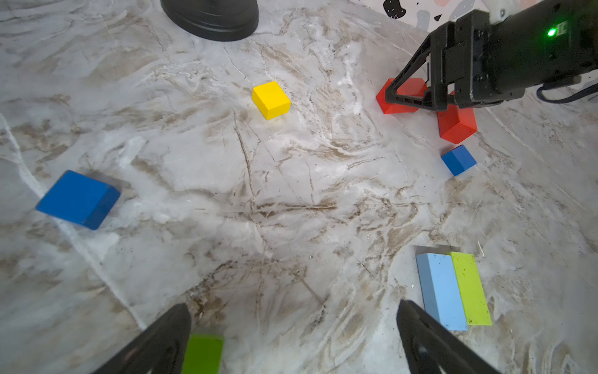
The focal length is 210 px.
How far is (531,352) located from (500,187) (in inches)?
7.24

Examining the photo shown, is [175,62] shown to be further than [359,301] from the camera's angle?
Yes

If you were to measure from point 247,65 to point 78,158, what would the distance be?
0.182m

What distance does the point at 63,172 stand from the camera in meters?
0.159

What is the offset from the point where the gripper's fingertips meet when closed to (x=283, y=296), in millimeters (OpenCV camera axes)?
(-9, 23, 74)

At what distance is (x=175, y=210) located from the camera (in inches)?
6.68

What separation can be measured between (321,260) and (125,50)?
27.2 cm

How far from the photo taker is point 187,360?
0.415 ft

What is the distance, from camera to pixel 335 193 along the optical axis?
216 millimetres

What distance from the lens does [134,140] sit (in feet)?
0.596

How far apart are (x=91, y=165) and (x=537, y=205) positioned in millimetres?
524

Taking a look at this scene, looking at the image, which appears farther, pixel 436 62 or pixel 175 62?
pixel 175 62

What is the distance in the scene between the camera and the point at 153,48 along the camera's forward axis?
8.75 inches

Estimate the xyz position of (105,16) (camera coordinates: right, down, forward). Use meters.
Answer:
(-0.199, -0.176, 0.221)

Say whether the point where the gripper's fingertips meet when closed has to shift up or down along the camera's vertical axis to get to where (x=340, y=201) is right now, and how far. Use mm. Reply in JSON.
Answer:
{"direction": "up", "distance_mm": 45}

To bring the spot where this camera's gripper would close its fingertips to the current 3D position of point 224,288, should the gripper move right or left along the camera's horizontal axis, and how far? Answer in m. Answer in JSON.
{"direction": "left", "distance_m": 0.053}

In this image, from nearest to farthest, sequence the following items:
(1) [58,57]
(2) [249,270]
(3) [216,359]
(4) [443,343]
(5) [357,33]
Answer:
1. (4) [443,343]
2. (3) [216,359]
3. (2) [249,270]
4. (1) [58,57]
5. (5) [357,33]

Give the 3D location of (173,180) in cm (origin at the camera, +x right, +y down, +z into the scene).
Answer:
(-10.3, -1.3, 17.8)

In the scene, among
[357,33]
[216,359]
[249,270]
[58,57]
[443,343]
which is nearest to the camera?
[443,343]

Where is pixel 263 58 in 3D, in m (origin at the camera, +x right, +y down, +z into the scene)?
(-0.040, -0.160, 0.260)

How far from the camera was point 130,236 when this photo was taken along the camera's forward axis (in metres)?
0.155

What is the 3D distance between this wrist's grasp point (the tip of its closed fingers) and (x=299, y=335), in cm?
8.2

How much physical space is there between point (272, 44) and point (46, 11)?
22.2 cm

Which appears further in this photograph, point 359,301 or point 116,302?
point 359,301

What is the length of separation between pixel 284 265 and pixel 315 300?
3.6cm

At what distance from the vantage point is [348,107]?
0.884 feet

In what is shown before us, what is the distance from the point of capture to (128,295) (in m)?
0.142
